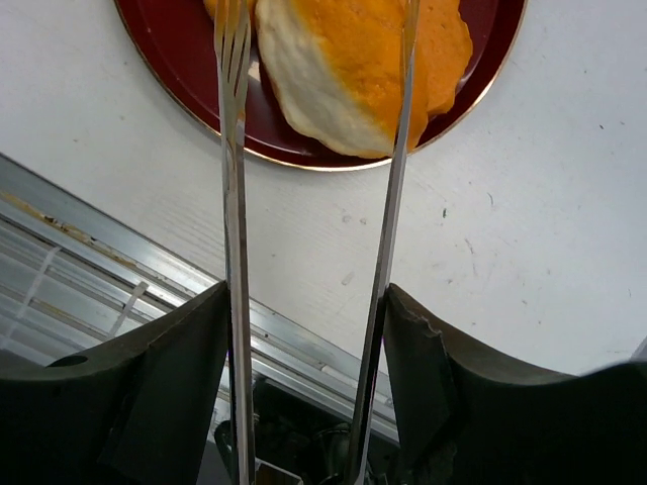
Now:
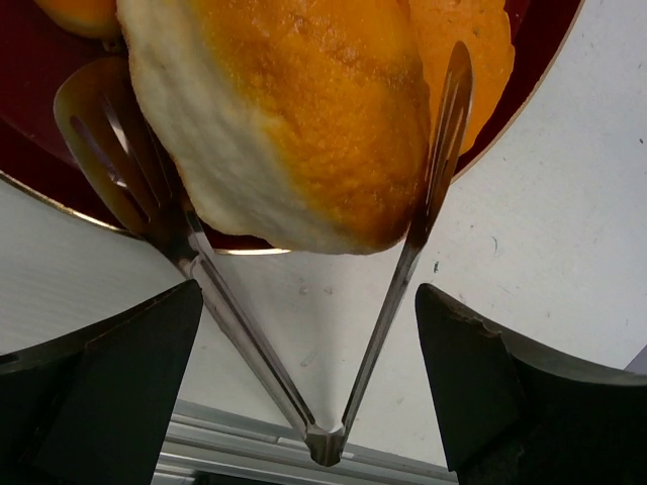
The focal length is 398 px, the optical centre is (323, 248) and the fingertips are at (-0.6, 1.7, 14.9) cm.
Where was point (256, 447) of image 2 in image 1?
[306, 371]
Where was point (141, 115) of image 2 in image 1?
[261, 62]
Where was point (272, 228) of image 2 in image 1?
[326, 118]
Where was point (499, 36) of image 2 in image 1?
[457, 28]
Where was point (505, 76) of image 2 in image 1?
[465, 52]
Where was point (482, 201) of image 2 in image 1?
[476, 163]
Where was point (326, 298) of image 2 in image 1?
[361, 227]
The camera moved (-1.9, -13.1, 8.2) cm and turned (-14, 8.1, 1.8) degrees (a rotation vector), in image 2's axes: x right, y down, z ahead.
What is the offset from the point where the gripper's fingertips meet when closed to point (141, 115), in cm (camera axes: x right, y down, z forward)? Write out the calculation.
Same point in image 1: (261, 62)
Lens distortion: small
Without the rotation = (261, 62) rotated by (14, -8.1, -1.8) degrees = (176, -82)
Parallax in y = -82 − 115 = -197 px
Pixels from centre = -82 − 248 = -330 px
Depth = (focal length × move down − pixels from centre × move ahead) ÷ parallax = (398 × (-13.1) − (-330) × 8.2) ÷ (-197) = (-5213.8 − (-2706)) ÷ (-197) = -2507.8 ÷ (-197) = 12.7 cm
Right of the camera = (x − centre x) × depth ÷ focal length = (141 − 323) × 12.7 ÷ 398 = -5.8 cm
Down from the camera = (y − centre y) × depth ÷ focal length = (115 − 248) × 12.7 ÷ 398 = -4.2 cm
From the fingertips = (right, down, depth) − fingertips = (-5.8, -4.2, 12.7) − (-0.6, 1.7, 14.9) = (-5.2, -5.9, -2.2) cm
Between the fingers? no
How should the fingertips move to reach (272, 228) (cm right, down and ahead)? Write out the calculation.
Same point in image 1: (326, 118)
Lens distortion: small
Without the rotation = (326, 118) rotated by (14, -8.1, -1.8) degrees = (260, -3)
Parallax in y = -3 − 228 = -231 px
Pixels from centre = -3 − 248 = -251 px
Depth = (focal length × move down − pixels from centre × move ahead) ÷ parallax = (398 × (-13.1) − (-251) × 8.2) ÷ (-231) = (-5213.8 − (-2058.2)) ÷ (-231) = -3155.6 ÷ (-231) = 13.7 cm
Right of the camera = (x − centre x) × depth ÷ focal length = (272 − 323) × 13.7 ÷ 398 = -1.8 cm
Down from the camera = (y − centre y) × depth ÷ focal length = (228 − 248) × 13.7 ÷ 398 = -0.7 cm
From the fingertips = (right, down, depth) − fingertips = (-1.8, -0.7, 13.7) − (-0.6, 1.7, 14.9) = (-1.2, -2.4, -1.2) cm
Between the fingers? no
